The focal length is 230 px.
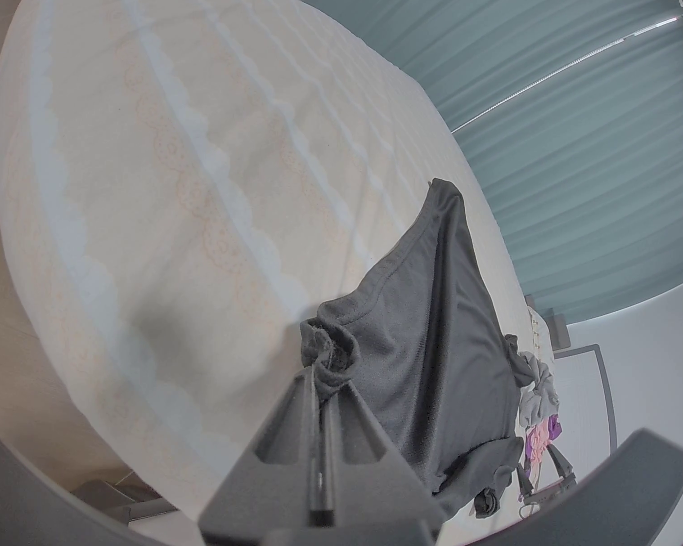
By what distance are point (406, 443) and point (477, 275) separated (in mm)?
311

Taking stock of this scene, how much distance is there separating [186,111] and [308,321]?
0.445 ft

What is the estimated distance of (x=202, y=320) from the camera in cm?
8.7

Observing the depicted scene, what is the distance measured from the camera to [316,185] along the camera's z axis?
0.511 ft

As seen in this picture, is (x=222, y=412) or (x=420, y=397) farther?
(x=420, y=397)

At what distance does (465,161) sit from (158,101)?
1.236 meters

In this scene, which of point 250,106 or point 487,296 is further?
point 487,296

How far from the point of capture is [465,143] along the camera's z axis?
4.153ft

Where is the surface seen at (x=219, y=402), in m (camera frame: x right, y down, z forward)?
(-0.050, 0.056, 0.084)

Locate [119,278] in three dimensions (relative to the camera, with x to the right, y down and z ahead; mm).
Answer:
(-85, 4, 67)

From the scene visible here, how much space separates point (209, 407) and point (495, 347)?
0.423 metres

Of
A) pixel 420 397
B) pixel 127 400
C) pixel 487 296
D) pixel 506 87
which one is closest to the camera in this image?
pixel 127 400

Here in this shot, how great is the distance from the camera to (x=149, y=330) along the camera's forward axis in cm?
7.2

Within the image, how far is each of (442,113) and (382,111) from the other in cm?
132.5

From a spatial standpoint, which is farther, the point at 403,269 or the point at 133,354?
the point at 403,269

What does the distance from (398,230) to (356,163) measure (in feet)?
0.246

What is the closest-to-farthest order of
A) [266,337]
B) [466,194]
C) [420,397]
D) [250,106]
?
[266,337] < [250,106] < [420,397] < [466,194]

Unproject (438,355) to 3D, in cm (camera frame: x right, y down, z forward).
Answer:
(8.2, 7.0, 18.7)

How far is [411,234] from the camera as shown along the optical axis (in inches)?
9.26

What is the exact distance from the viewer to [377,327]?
0.144 meters

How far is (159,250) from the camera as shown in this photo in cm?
7.9

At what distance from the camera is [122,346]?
0.064 meters

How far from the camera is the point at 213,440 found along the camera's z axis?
0.078 m
